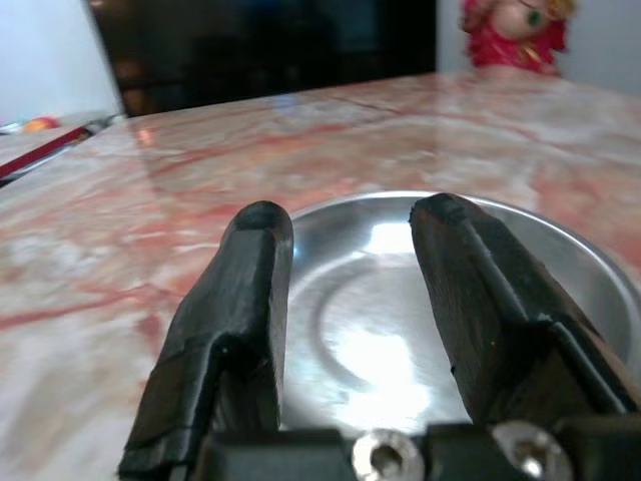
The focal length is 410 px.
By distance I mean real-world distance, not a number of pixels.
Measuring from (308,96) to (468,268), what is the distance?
913 mm

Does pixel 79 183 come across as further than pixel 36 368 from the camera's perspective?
Yes

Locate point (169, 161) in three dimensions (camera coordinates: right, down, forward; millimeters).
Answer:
(-215, -108, 567)

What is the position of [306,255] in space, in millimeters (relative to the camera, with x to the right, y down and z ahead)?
(-9, 11, 247)

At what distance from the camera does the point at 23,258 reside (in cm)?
35.3

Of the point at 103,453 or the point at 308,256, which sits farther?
the point at 308,256

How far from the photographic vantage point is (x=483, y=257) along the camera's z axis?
2.65 inches

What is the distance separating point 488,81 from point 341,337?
854mm

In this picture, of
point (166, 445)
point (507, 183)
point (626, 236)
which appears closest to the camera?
point (166, 445)

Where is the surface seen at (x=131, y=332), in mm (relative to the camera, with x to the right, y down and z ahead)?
(-111, 56, 234)

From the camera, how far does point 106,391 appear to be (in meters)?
0.192

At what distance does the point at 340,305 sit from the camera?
0.718 ft

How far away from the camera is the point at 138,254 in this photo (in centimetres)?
32.9

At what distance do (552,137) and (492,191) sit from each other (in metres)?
0.186

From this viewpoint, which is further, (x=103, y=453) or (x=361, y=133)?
(x=361, y=133)

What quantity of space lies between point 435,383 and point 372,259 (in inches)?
3.75

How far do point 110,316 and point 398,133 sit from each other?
1.387 ft

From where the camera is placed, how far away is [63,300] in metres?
0.279

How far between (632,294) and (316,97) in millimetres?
810

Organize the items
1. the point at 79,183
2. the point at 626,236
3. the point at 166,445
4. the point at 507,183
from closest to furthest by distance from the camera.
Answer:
the point at 166,445, the point at 626,236, the point at 507,183, the point at 79,183

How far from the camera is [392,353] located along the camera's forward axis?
187 mm

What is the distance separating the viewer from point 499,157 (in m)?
0.418

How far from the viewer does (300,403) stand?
16.5 centimetres
